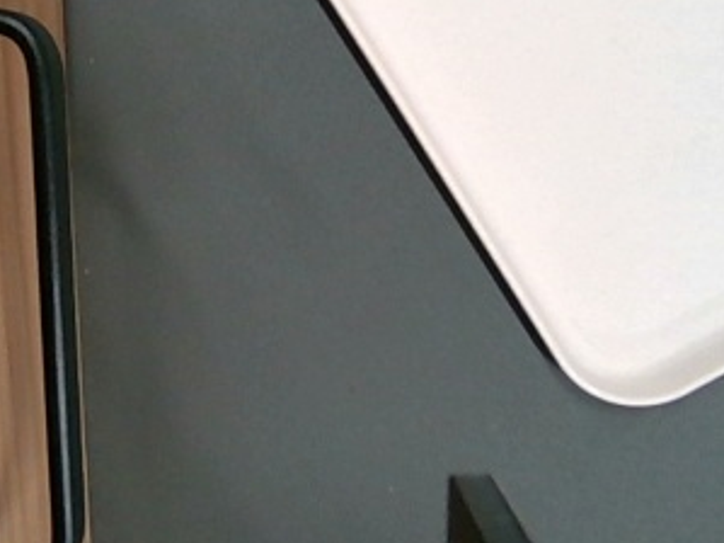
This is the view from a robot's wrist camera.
Depth check: which is nearer the camera, the surface at x=18, y=250 or the surface at x=197, y=39?
the surface at x=18, y=250

How much distance separates the camera from the surface at x=594, y=284, in centimeters?
~38.8 cm

What depth does the camera see the surface at x=664, y=313 at, in centimeters?
~39.1 cm

Which is closest to the camera between the surface at x=13, y=367 and the surface at x=274, y=190?
the surface at x=13, y=367

